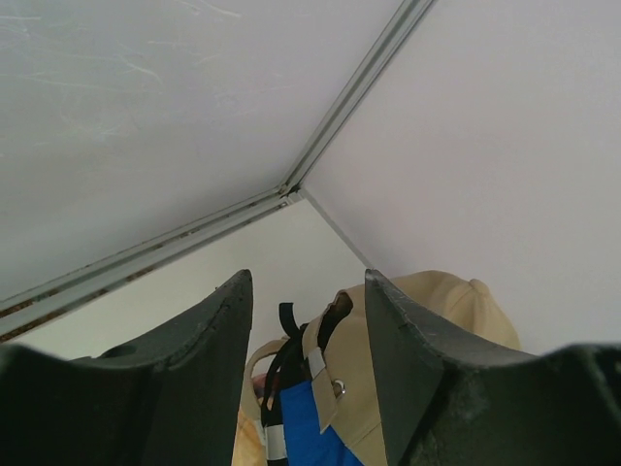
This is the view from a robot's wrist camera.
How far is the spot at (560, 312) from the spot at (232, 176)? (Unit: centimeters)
56.1
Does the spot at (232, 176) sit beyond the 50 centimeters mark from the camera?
yes
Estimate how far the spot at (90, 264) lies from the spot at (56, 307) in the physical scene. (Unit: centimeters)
8.0
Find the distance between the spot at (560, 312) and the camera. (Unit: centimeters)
58.5
